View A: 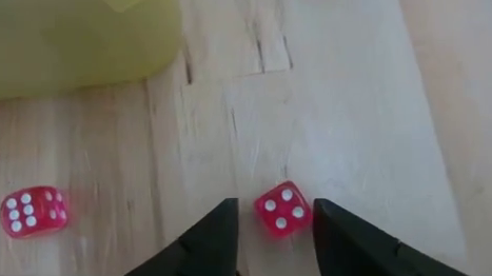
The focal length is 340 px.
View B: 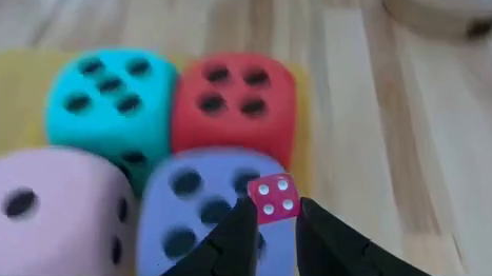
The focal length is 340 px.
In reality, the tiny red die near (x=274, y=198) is 1.3 centimeters wide.
